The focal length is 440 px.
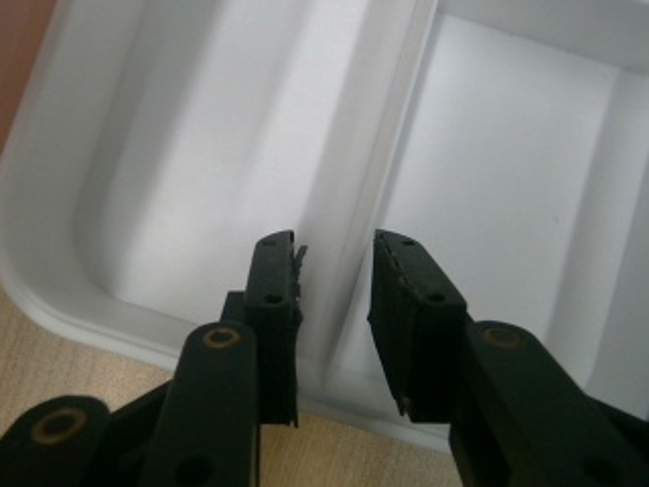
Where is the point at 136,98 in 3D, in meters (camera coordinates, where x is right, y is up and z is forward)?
(-0.052, 0.040, 0.118)

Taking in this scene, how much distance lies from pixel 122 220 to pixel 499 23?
11.8 centimetres

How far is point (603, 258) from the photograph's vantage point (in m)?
0.129

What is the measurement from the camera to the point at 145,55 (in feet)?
0.389

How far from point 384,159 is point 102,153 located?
0.252 feet

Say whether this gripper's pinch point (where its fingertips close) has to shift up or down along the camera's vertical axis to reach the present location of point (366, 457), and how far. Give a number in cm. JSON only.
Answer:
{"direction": "down", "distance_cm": 5.0}

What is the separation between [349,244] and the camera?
112 mm

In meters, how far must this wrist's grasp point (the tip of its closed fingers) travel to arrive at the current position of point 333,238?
0.009

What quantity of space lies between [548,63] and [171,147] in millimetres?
109

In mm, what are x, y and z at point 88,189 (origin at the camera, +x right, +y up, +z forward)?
(-65, 15, 115)

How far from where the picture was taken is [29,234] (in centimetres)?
9.5

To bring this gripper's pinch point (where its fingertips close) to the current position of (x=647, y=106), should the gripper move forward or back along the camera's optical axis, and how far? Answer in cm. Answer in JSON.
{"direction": "forward", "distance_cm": 1.8}

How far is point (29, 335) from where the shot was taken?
112 mm

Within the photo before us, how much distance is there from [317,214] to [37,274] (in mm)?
70

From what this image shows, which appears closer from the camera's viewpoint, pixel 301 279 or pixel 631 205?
pixel 301 279

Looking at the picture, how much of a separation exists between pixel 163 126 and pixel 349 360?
80mm

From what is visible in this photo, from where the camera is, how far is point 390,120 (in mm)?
120

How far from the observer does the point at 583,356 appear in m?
0.119

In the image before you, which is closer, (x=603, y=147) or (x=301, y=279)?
(x=301, y=279)

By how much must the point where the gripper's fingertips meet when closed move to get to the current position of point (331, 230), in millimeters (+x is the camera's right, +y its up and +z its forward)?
(2, 11, 6)

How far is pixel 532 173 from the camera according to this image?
128mm

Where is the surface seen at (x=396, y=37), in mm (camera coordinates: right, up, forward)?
(20, 58, 125)

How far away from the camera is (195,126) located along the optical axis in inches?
4.71

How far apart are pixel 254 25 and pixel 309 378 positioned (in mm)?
97
